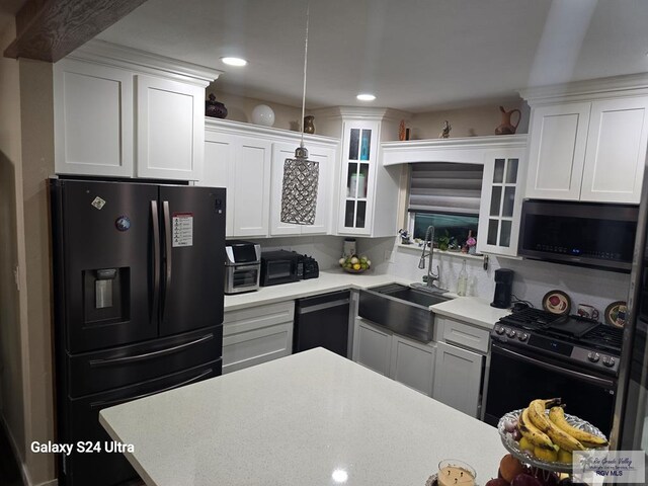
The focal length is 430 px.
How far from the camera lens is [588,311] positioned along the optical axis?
9.39 ft

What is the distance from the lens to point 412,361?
10.8 ft

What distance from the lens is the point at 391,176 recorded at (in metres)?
3.94

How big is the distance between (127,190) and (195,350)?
1.03 metres

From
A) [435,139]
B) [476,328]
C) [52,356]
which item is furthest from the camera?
[435,139]

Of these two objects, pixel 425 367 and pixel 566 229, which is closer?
pixel 566 229

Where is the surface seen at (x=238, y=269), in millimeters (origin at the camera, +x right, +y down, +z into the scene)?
(-628, 197, 3164)

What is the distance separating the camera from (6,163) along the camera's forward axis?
2395 millimetres

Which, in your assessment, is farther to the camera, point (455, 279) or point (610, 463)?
point (455, 279)

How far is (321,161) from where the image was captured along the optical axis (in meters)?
3.78

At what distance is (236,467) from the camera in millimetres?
1234

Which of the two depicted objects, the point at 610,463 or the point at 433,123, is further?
the point at 433,123

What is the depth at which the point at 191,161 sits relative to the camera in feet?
9.01

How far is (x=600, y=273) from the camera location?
282 cm

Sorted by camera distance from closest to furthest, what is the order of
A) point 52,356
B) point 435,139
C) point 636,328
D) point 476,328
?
point 636,328 → point 52,356 → point 476,328 → point 435,139

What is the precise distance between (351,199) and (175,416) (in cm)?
270

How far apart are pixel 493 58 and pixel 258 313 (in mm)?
2157

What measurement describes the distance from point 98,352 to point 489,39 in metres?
2.41

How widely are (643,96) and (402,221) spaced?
211cm

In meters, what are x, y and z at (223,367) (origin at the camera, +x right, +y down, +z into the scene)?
(-0.69, 0.85, 2.94)

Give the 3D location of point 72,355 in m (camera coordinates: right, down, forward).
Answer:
(-1.25, 0.56, 2.13)

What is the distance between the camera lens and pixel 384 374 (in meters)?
3.47

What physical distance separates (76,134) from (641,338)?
97.8 inches
